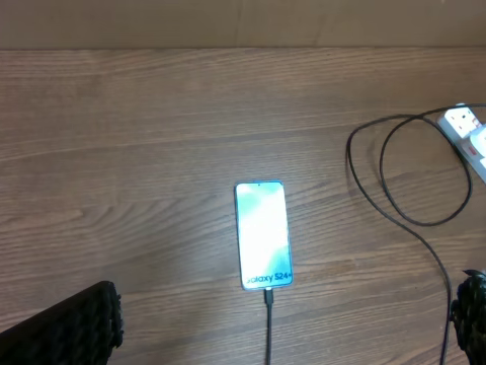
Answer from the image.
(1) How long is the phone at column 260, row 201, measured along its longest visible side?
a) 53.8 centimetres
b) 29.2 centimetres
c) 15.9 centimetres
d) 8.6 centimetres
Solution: c
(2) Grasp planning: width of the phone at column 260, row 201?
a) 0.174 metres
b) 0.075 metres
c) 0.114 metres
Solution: b
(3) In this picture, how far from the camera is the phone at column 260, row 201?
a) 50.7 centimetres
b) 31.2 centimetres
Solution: a
